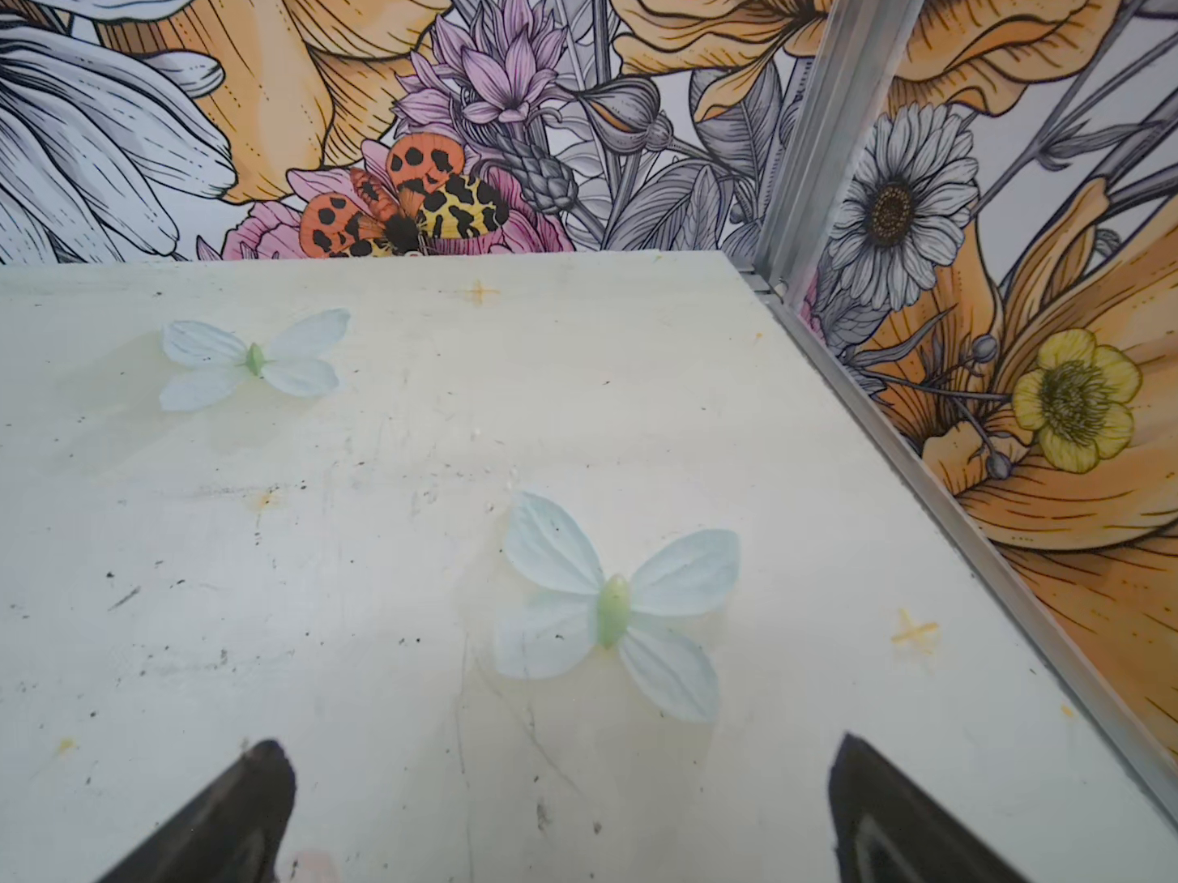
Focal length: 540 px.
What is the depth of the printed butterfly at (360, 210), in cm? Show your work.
Physical size ≈ 12.8 cm
Endpoints: (300, 228), (473, 178)
Size in the image = √((473 - 300)² + (228 - 178)²) = 180 px
Distance from the camera = focal length · physical size / size in the image = 540 · 12.8 / 180 = 38.4 cm
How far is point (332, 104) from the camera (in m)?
0.343
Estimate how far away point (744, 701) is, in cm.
19.0
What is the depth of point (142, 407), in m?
0.273
